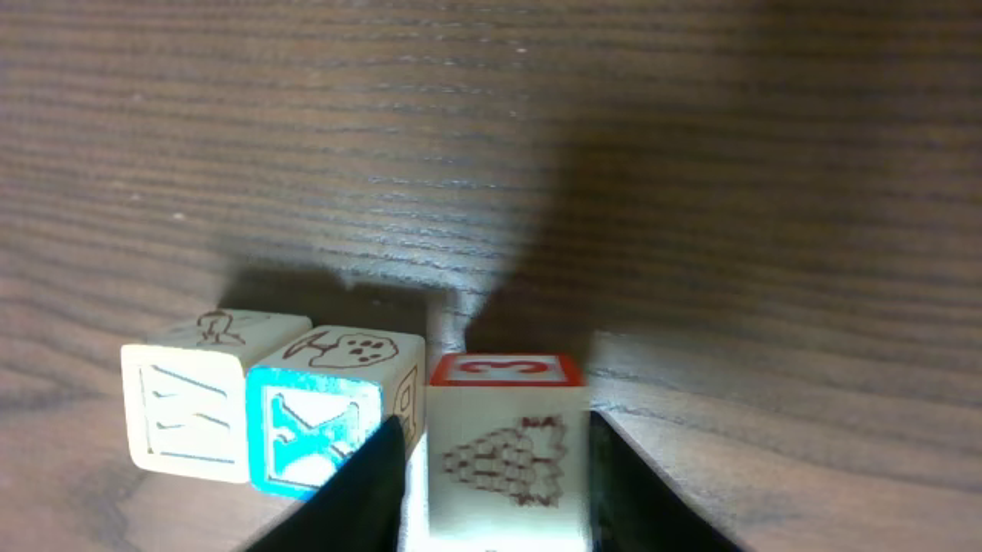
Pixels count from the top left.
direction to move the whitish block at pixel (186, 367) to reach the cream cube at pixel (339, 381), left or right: right
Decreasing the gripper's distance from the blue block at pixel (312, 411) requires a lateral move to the left.
